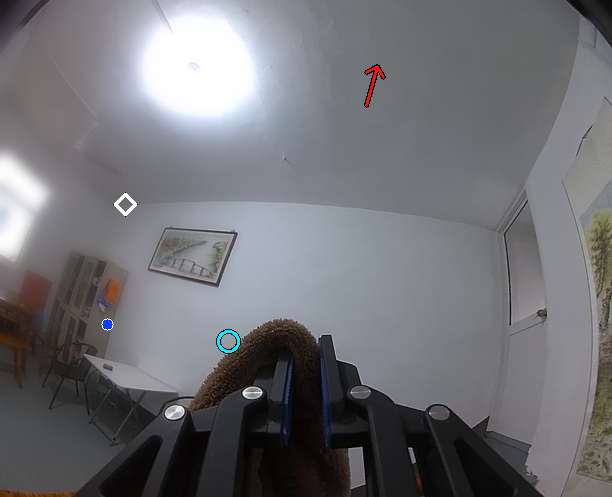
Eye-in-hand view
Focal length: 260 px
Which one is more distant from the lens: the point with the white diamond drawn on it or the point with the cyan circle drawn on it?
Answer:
The point with the white diamond drawn on it
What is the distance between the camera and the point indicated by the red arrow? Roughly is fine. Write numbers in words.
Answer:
Four feet
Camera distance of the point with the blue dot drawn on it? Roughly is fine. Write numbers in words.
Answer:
Eight feet
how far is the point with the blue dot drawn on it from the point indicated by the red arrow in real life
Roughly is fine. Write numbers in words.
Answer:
Thirteen feet
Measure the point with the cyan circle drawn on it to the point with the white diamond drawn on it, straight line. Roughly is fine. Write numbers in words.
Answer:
Eleven feet
